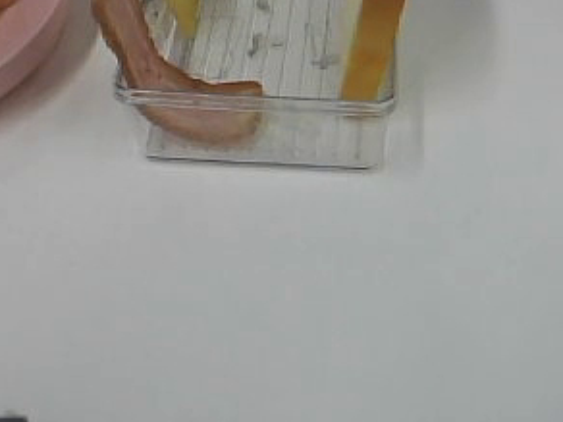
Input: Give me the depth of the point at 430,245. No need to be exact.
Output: Roughly 45 cm.
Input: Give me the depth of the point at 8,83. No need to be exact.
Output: Roughly 50 cm.
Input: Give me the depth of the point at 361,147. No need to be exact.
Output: Roughly 47 cm.
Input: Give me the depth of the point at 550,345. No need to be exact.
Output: Roughly 41 cm.
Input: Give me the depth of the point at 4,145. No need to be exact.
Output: Roughly 50 cm.
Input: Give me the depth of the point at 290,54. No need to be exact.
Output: Roughly 54 cm.
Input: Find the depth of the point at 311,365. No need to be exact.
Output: Roughly 41 cm.
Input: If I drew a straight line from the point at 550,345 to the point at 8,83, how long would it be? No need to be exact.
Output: Straight line: 30 cm.
